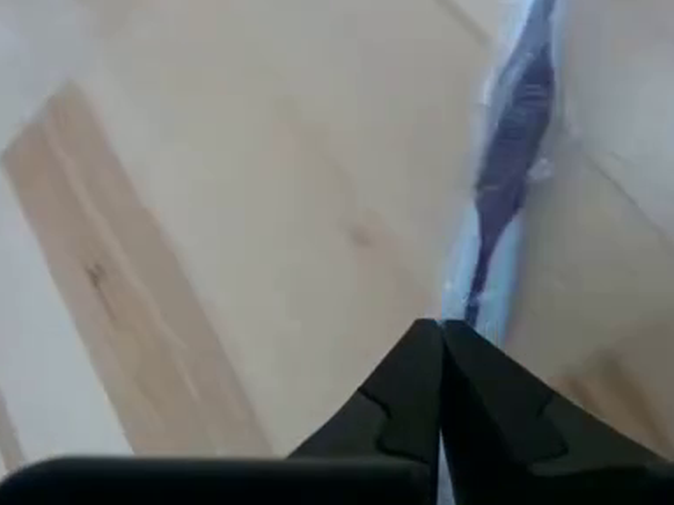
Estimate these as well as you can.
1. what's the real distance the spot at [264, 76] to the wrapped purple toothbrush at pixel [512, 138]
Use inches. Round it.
About 3 in, straight-line.
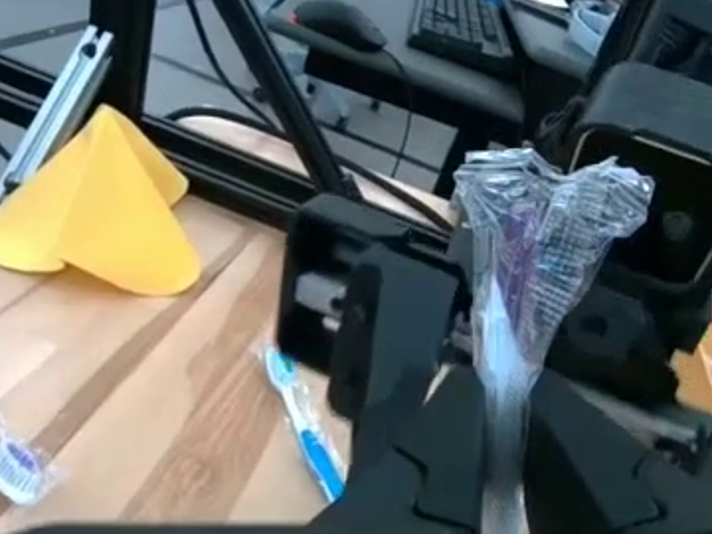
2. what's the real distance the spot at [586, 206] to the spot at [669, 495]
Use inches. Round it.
About 2 in, straight-line.
